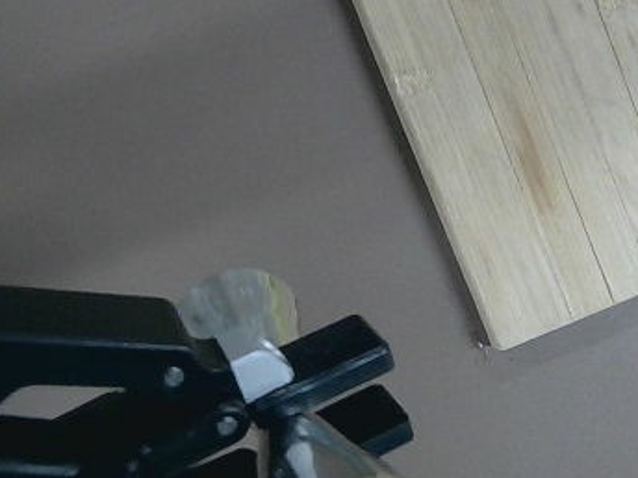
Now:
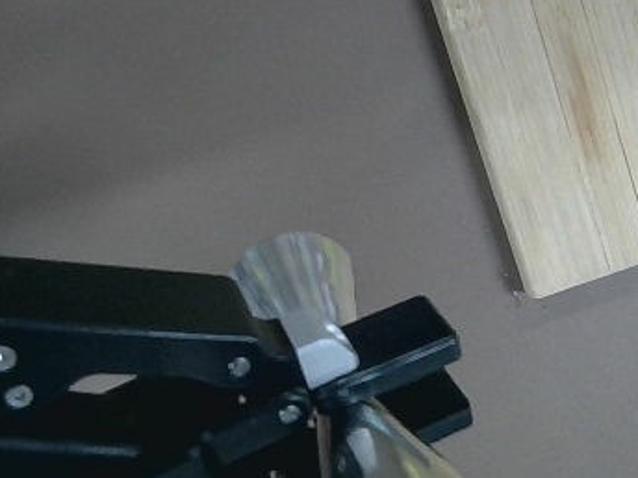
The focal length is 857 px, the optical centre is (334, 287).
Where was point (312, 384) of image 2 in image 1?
[248, 397]
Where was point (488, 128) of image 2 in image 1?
[442, 186]
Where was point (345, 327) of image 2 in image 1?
[283, 346]
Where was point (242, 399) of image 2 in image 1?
[180, 415]
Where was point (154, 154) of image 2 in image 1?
[120, 228]
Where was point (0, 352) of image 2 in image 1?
out of view
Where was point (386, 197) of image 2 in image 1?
[348, 258]
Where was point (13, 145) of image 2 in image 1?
out of view
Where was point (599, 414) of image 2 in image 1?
[576, 465]
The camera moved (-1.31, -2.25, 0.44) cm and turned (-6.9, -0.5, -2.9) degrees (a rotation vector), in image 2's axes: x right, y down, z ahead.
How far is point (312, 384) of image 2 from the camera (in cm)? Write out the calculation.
Match in image 1: (248, 397)
Lens distortion: small
With the camera's turn undone = (248, 397) rotated by (6.9, 0.5, 2.9) degrees = (253, 289)
Shift in y = 289 - 384 = -95 px
Pixels from centre = 289 - 287 = 2 px
Depth = (focal length · move down - pixels from centre · move ahead) / shift = (857 · (-2.25) - 2 · 0.44) / (-95) = (-1928.25 - 0.88) / (-95) = -1929.13 / (-95) = 20.3 cm
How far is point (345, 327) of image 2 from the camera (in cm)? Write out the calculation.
Match in image 1: (283, 346)
Lens distortion: small
With the camera's turn undone = (283, 346) rotated by (6.9, 0.5, 2.9) degrees = (290, 240)
Shift in y = 240 - 327 = -87 px
Pixels from centre = 240 - 287 = -47 px
Depth = (focal length · move down - pixels from centre · move ahead) / shift = (857 · (-2.25) - (-47) · 0.44) / (-87) = (-1928.25 - (-20.68)) / (-87) = -1907.57 / (-87) = 21.9 cm
